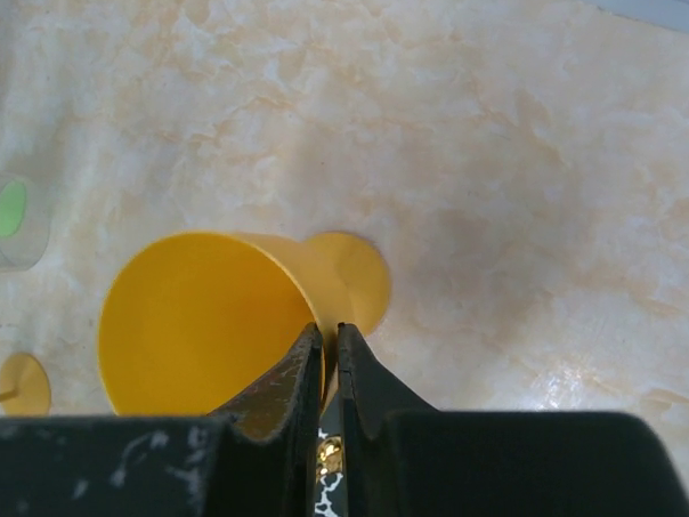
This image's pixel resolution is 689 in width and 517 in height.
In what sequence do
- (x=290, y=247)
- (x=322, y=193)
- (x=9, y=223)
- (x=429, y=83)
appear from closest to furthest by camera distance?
(x=290, y=247)
(x=429, y=83)
(x=322, y=193)
(x=9, y=223)

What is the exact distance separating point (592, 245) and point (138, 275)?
0.234 metres

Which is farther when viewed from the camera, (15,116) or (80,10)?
(15,116)

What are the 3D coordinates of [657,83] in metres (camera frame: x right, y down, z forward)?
(0.167, -0.093, 0.238)

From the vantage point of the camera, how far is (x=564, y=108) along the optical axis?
0.834 feet

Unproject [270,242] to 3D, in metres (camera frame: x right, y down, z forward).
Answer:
(-0.028, -0.006, 0.170)

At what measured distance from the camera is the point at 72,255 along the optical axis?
1.317 ft

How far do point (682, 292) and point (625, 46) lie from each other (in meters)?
0.137

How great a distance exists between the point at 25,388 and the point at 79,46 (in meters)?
0.324

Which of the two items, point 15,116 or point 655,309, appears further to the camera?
point 15,116

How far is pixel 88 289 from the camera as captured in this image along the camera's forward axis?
1.296 ft

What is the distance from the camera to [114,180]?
38.0 centimetres

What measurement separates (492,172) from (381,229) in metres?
0.077

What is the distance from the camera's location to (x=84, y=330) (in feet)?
1.306

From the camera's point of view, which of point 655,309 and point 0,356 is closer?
point 655,309

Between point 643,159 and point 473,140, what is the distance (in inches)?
3.59

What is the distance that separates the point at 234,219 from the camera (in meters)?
0.337

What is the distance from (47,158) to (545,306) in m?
0.438

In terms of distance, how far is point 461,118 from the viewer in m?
0.275

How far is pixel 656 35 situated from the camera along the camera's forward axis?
0.238 m

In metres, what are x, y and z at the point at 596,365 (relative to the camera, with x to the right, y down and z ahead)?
(0.143, 0.061, 0.251)

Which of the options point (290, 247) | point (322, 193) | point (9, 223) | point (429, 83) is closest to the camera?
point (290, 247)

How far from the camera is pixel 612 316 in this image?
0.814ft
